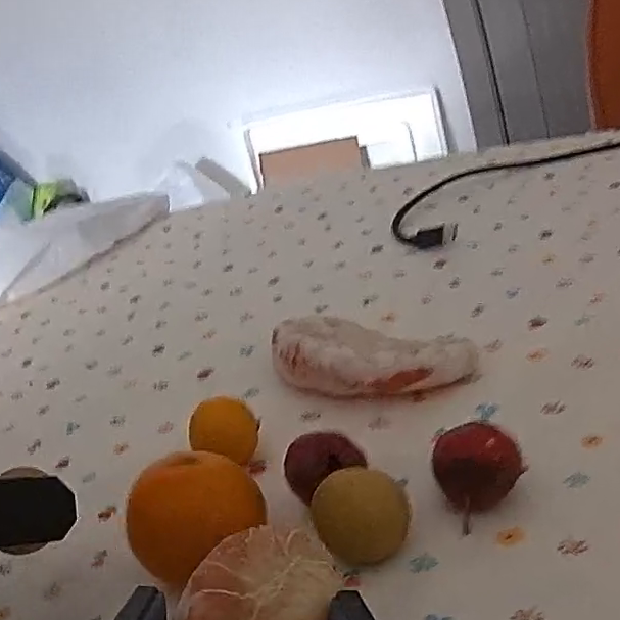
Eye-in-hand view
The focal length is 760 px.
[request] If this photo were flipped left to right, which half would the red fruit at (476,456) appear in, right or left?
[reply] left
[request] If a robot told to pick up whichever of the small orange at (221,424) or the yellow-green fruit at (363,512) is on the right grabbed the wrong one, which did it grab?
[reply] the small orange
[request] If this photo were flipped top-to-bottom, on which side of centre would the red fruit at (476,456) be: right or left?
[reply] right
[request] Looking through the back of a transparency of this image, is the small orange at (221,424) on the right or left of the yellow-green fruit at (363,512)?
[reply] right
